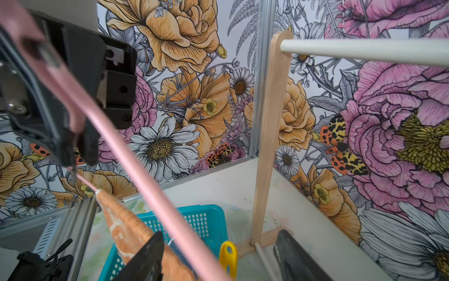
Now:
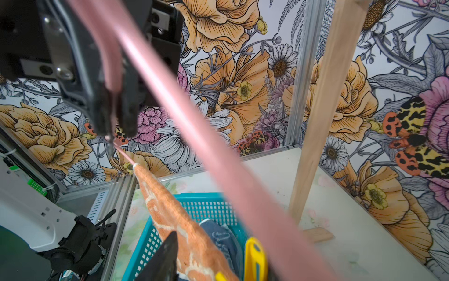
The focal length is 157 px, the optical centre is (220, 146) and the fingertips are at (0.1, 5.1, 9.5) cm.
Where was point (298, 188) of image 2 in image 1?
[258, 195]
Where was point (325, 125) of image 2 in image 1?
[273, 139]
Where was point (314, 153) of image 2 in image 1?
[267, 162]
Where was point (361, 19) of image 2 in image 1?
[288, 63]
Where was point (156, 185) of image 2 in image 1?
[122, 210]
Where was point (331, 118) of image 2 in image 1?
[277, 134]
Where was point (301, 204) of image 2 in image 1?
[262, 208]
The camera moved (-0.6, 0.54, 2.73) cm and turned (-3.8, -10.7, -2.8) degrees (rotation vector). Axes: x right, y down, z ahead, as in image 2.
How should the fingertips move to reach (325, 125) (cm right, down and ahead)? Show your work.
In image 1: (273, 139)
Lens distortion: small
Corrected for the turn = (273, 139) rotated by (3.8, 10.7, 2.8) degrees = (309, 131)
Parallax in x = 309 - 325 = -16 px
Pixels from centre = 309 - 220 = 89 px
Depth = (focal length * move right - pixels from centre * move ahead) / parallax = (157 * (-0.6) - 89 * 2.73) / (-16) = (-94.2 - 242.97) / (-16) = -337.17 / (-16) = 21.1 cm
Right of the camera = (x - centre x) * depth / focal length = (325 - 220) * 21.1 / 157 = 14.1 cm
Down from the camera = (y - centre y) * depth / focal length = (125 - 146) * 21.1 / 157 = -2.8 cm
Offset = (right, down, depth) - fingertips = (14.1, -2.8, 21.1) - (0.1, 5.1, 9.5) = (14.0, -7.9, 11.6) cm
Between the fingers? no
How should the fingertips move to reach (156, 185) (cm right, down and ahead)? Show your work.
In image 1: (122, 210)
Lens distortion: small
Corrected for the turn = (122, 210) rotated by (3.8, 10.7, 2.8) degrees = (158, 189)
Parallax in y = 189 - 185 = 4 px, too small to triangulate
Depth by eye ~ 14.7 cm
Right of the camera ~ -6.0 cm
Down from the camera ~ 3.3 cm
Offset = (right, down, depth) - fingertips = (-6.0, 3.3, 14.7) - (0.1, 5.1, 9.5) = (-6.1, -1.8, 5.2) cm
Between the fingers? no
